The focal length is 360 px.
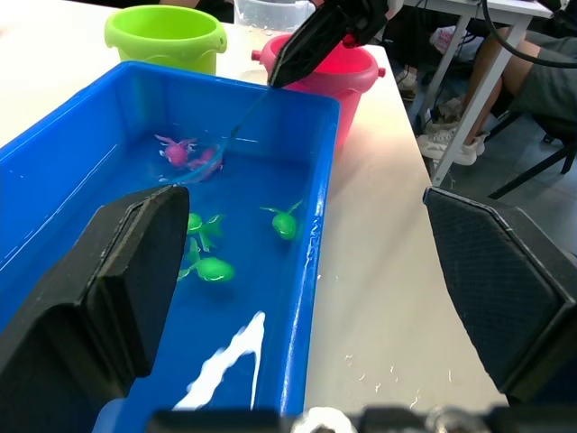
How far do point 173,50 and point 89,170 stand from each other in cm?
13.0

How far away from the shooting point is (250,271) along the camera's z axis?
0.773ft

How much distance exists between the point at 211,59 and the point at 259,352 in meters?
0.274

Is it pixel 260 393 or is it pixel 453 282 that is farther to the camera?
pixel 260 393

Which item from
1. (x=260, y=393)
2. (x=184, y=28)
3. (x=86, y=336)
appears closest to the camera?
(x=86, y=336)

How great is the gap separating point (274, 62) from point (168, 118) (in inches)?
4.30

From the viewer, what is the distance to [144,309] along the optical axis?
6.5 cm

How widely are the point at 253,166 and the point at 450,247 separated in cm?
24.8

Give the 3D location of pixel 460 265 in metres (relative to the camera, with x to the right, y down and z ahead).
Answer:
(0.040, 0.012, 0.081)

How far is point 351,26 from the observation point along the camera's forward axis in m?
0.267

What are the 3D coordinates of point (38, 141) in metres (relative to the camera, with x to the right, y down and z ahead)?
(-0.154, -0.045, 0.218)

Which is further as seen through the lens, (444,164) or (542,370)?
(444,164)

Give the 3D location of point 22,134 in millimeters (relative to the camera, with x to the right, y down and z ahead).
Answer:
(-161, -47, 213)

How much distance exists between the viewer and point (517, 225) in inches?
2.66

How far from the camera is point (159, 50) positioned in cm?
31.3

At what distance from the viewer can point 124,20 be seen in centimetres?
35.5

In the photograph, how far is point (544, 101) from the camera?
1.160 meters

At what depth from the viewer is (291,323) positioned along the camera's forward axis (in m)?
0.152

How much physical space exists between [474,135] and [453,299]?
1.555 m

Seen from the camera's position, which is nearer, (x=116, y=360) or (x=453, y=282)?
(x=116, y=360)

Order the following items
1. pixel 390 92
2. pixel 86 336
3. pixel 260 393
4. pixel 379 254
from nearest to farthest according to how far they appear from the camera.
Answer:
pixel 86 336 → pixel 260 393 → pixel 379 254 → pixel 390 92

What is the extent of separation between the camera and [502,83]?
4.034 ft

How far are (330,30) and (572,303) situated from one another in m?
0.261
